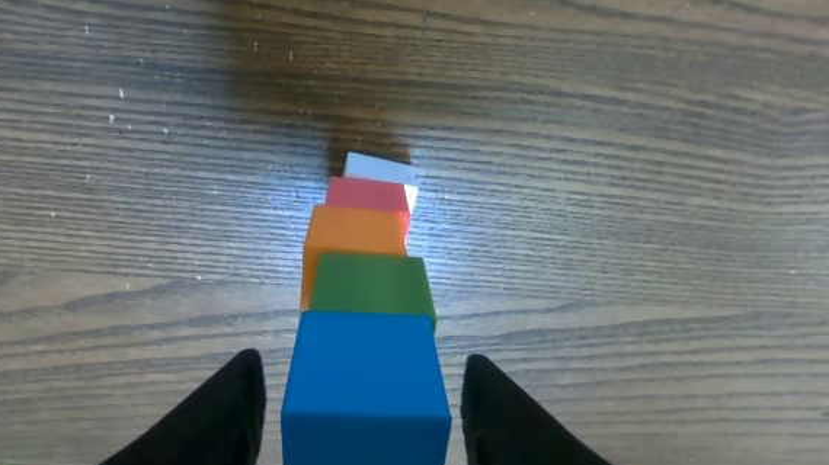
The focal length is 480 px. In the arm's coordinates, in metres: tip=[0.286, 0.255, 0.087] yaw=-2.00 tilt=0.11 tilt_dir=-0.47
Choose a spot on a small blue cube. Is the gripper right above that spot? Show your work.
Small blue cube: at (365, 420)
Spot straight below the gripper: (362, 376)
Offset right in the image ≈ 0.000 m
Offset up in the image ≈ 0.011 m (as if seen from straight overhead; perspective puts the point's pixel below the landing spot)
Image right, in the arm's axes = (cos(yaw), sin(yaw)) = (cos(-2.00), sin(-2.00)) = (-0.416, -0.909)
Image up, in the arm's axes = (-sin(yaw), cos(yaw)) = (0.909, -0.416)
Move = offset right × image right + offset up × image up = 0.000 × (-0.416, -0.909) + 0.011 × (0.909, -0.416) = (0.010, -0.005) m
Goal = tip + move = (0.286, 0.255) + (0.010, -0.005) = (0.296, 0.250) m
Distance to move = √(0.010² + (-0.005)²) = 0.011 m
Lined up (within 0.02 m)? 0.011 < 0.02, so yes
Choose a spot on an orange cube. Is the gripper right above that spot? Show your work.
Orange cube: at (349, 230)
Spot straight below the gripper: (362, 376)
Offset right in the image ≈ -0.004 m
Offset up in the image ≈ 0.019 m
Image right, in the arm's axes = (cos(yaw), sin(yaw)) = (cos(-2.00), sin(-2.00)) = (-0.416, -0.909)
Image up, in the arm's axes = (-sin(yaw), cos(yaw)) = (0.909, -0.416)
Move = offset right × image right + offset up × image up = -0.004 × (-0.416, -0.909) + 0.019 × (0.909, -0.416) = (0.019, -0.004) m
Goal = tip + move = (0.286, 0.255) + (0.019, -0.004) = (0.305, 0.251) m
Distance to move = √(0.019² + (-0.004)²) = 0.019 m
Lined up (within 0.02 m)? 0.019 < 0.02, so yes
